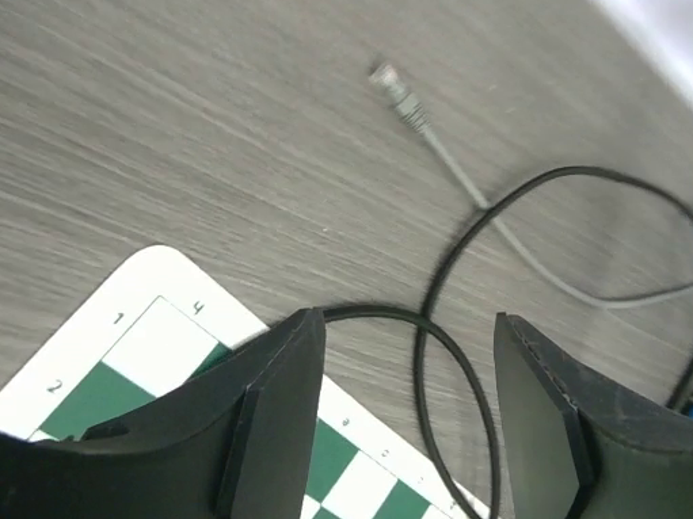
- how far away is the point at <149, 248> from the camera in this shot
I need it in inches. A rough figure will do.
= 11
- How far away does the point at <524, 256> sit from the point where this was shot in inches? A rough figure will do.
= 15
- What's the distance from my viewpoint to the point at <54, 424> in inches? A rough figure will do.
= 11
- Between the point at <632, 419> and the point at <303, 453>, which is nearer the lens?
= point at <632, 419>
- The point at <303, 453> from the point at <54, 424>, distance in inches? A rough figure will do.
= 7
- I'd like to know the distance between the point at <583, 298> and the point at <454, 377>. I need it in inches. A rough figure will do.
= 5
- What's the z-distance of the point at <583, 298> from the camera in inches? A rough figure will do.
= 17
